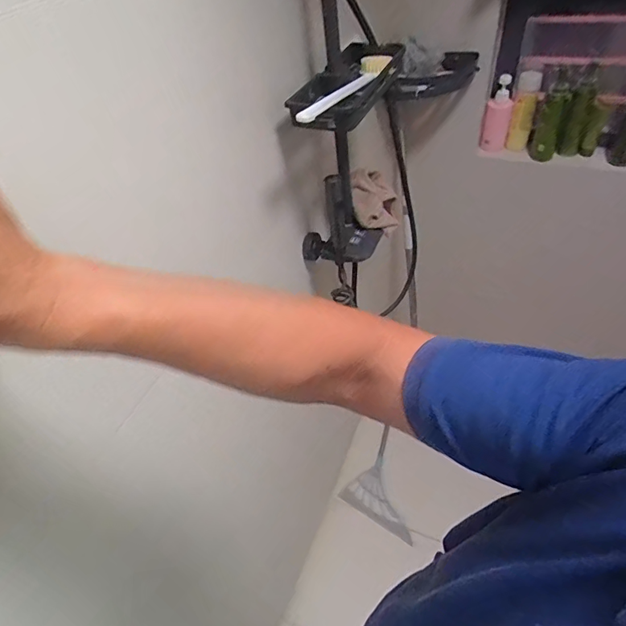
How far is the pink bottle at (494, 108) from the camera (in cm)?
122.6
